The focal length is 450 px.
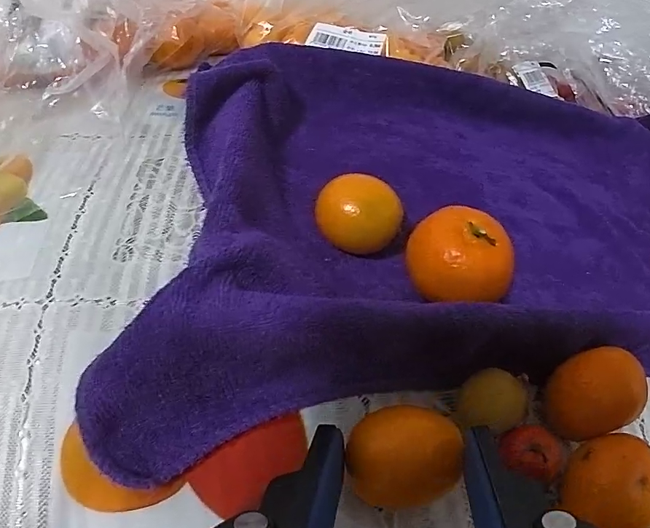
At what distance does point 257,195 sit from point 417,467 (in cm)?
11.5

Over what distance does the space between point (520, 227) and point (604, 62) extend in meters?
0.250

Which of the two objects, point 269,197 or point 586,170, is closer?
point 269,197

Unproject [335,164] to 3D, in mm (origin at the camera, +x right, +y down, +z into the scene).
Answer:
(5, -52, 233)

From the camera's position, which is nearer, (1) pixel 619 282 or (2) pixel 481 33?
(1) pixel 619 282

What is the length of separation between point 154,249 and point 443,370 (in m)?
0.126

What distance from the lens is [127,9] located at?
247mm

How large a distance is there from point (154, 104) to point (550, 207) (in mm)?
253

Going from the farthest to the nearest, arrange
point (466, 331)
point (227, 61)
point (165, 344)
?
point (227, 61), point (466, 331), point (165, 344)

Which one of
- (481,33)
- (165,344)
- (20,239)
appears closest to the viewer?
(165,344)

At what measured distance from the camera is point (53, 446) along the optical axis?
0.394ft

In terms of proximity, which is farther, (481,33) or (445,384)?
(481,33)

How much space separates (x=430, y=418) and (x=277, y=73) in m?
0.195

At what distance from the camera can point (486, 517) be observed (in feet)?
0.256

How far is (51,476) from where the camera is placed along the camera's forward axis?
0.371ft

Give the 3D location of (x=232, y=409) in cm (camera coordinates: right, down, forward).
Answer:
(-2.9, 4.3, 12.9)

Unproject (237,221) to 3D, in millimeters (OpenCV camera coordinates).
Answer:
(-29, -14, 149)

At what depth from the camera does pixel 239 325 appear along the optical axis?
11.8cm

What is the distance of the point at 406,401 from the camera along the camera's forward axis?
0.488 feet

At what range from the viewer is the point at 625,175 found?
0.965ft

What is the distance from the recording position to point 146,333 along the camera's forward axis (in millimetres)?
114

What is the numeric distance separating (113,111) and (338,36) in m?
0.169

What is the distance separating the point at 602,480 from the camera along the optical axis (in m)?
0.107
